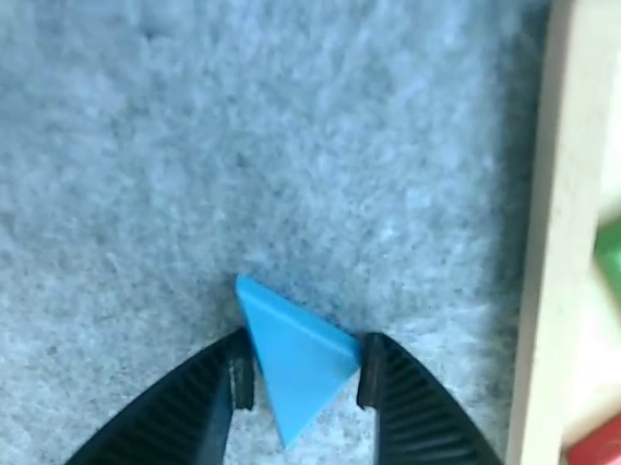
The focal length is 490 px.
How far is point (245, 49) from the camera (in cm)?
9.1
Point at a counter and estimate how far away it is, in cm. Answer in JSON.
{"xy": [91, 155], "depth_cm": 10.1}
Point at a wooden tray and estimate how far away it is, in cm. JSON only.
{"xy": [539, 265], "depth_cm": 10.0}
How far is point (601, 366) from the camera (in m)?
0.117
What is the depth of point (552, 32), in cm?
8.6
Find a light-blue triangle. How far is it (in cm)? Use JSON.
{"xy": [291, 353], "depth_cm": 11.1}
